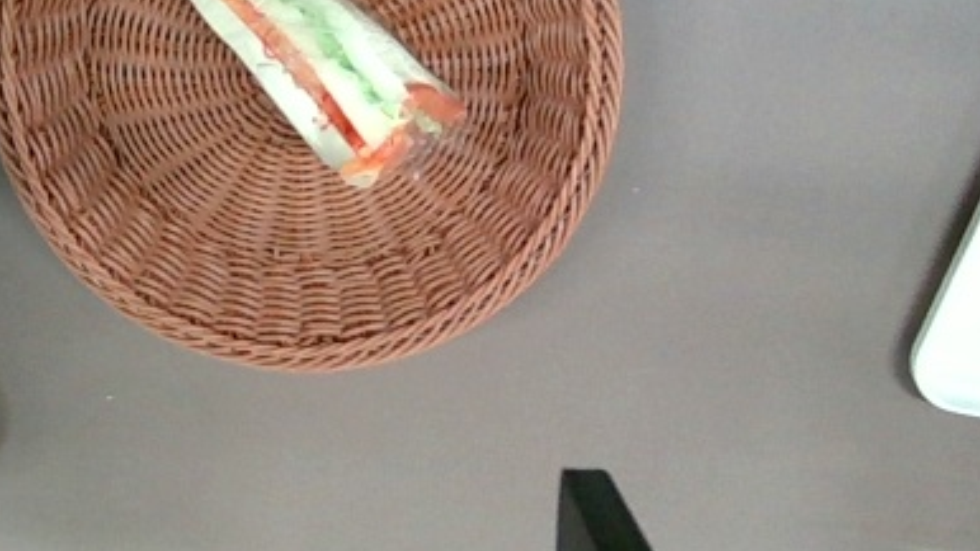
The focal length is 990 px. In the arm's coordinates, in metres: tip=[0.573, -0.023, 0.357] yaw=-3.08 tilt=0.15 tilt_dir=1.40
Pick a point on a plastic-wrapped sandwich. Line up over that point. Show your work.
Plastic-wrapped sandwich: pixel (361, 102)
Going straight down, the gripper lands at: (334, 121)
Offset right in the picture ≈ 0.010 m
Offset up in the picture ≈ 0.006 m
Picture right, in the arm's axes = (cos(yaw), sin(yaw)) = (cos(-3.08), sin(-3.08)) = (-0.998, -0.062)
Picture up, in the arm's axes = (-sin(yaw), cos(yaw)) = (0.062, -0.998)
Move = offset right * picture right + offset up * picture up = 0.010 * (-0.998, -0.062) + 0.006 * (0.062, -0.998) = (-0.010, -0.007) m
Goal = tip + move = (0.573, -0.023) + (-0.010, -0.007) = (0.563, -0.030) m
Length of the move = sqrt((-0.010)^2 + (-0.007)^2) = 0.012 m
Already lined up (within 0.02 m)? 0.012 < 0.02, so yes
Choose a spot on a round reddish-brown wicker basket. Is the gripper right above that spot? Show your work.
Round reddish-brown wicker basket: pixel (158, 173)
Going straight down, the gripper lands at: (334, 121)
Offset right in the picture ≈ -0.097 m
Offset up in the picture ≈ -0.058 m
Picture right, in the arm's axes = (cos(yaw), sin(yaw)) = (cos(-3.08), sin(-3.08)) = (-0.998, -0.062)
Picture up, in the arm's axes = (-sin(yaw), cos(yaw)) = (0.062, -0.998)
Move = offset right * picture right + offset up * picture up = -0.097 * (-0.998, -0.062) + (-0.058) * (0.062, -0.998) = (0.093, 0.064) m
Goal = tip + move = (0.573, -0.023) + (0.093, 0.064) = (0.666, 0.041) m
Length of the move = sqrt(0.093^2 + 0.064^2) = 0.113 m
Lined up (within 0.02 m)? 0.113 >= 0.02, so no
